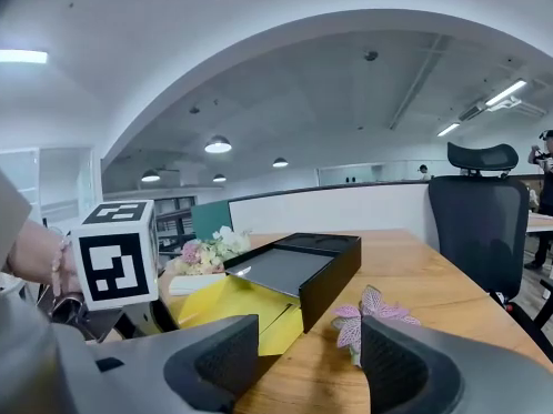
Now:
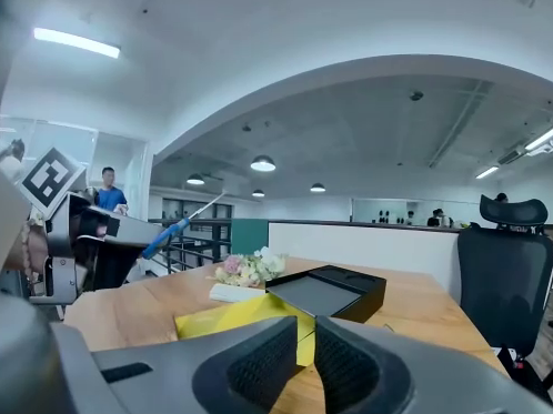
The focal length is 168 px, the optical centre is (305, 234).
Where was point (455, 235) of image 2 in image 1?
[425, 186]
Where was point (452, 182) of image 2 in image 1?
[414, 142]
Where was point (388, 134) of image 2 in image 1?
[345, 99]
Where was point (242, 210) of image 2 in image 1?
[205, 198]
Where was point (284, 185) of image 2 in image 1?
[245, 165]
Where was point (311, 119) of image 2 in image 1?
[263, 90]
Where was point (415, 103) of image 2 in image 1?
[371, 64]
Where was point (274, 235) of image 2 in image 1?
[236, 214]
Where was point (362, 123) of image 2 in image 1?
[317, 90]
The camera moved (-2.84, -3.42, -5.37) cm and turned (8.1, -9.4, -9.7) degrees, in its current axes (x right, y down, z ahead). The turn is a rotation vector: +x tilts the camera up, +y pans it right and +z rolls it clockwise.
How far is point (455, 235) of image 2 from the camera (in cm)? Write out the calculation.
Same point in image 1: (425, 186)
Lens distortion: too large to triangulate
Depth ≈ 62.7 cm
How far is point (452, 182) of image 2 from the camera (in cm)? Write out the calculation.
Same point in image 1: (414, 142)
Lens distortion: too large to triangulate
Depth ≈ 394.3 cm
